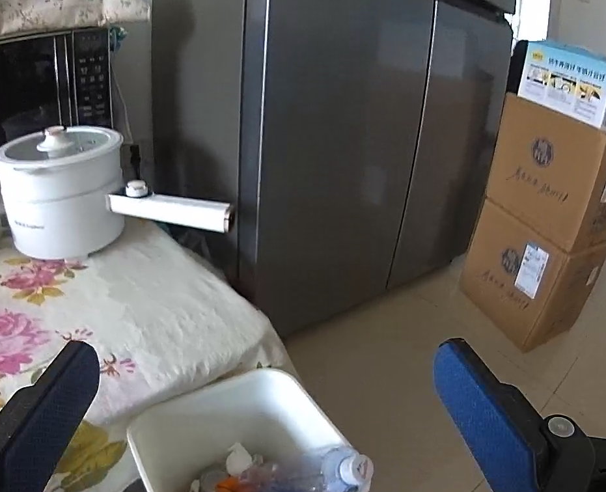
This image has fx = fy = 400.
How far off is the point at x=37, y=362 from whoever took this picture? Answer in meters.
Approx. 0.392 m
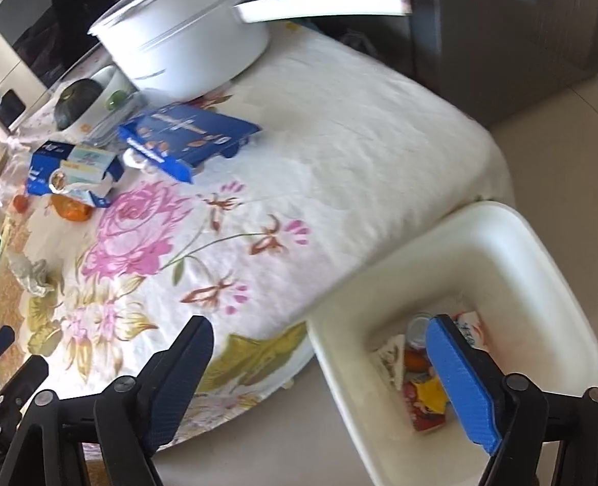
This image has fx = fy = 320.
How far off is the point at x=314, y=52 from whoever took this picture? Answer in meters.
Approx. 0.365 m
